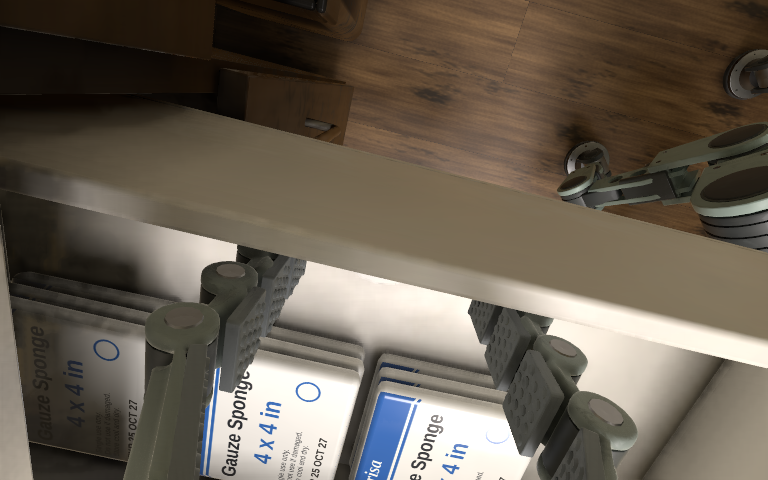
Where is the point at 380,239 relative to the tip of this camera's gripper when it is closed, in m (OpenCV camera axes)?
(-0.004, -0.018, -0.055)

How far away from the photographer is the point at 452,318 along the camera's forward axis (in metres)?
0.234

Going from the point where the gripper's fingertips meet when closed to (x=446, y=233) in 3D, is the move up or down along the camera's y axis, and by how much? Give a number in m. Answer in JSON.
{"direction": "up", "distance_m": 0.020}

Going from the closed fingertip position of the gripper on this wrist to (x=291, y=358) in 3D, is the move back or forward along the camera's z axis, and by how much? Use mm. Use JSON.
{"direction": "forward", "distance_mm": 66}

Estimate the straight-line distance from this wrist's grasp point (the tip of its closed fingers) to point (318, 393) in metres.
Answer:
0.101

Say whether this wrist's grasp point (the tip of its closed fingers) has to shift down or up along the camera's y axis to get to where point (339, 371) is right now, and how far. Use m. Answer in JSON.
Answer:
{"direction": "down", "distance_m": 0.054}

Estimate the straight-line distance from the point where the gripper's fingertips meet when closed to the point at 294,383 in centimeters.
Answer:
10.1

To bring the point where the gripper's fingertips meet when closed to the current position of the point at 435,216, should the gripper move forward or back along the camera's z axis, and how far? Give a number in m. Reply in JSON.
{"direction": "back", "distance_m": 0.025}

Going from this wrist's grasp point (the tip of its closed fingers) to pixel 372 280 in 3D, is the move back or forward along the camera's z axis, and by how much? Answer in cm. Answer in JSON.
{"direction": "forward", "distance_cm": 5.1}

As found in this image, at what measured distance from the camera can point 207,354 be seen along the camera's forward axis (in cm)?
8.6

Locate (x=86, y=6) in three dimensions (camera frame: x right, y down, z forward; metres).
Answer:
(-0.077, -0.060, 0.100)

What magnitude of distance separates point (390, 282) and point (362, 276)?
0.58 inches

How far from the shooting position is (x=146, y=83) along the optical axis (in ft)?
0.515

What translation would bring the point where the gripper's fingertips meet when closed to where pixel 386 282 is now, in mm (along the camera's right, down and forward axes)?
(-2, 4, 51)

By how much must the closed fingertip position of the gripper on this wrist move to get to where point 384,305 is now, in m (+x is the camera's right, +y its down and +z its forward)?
(-0.003, 0.021, 0.084)

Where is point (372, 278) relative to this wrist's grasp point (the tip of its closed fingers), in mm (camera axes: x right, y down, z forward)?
(-9, 1, 50)

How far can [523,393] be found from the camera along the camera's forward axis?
10.7 cm

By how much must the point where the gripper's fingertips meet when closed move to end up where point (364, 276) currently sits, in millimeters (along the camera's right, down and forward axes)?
(-13, 0, 50)
